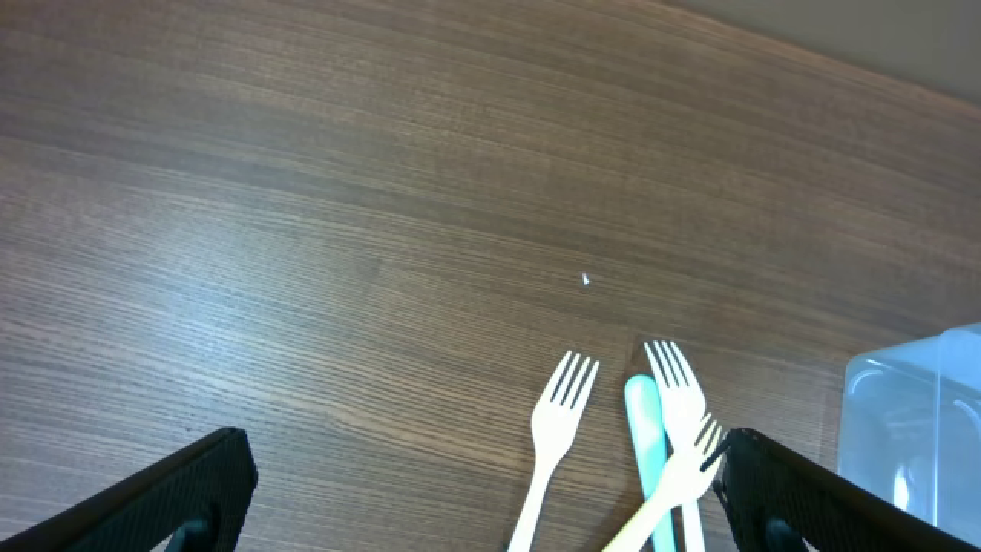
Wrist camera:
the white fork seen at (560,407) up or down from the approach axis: down
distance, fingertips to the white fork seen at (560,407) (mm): 203
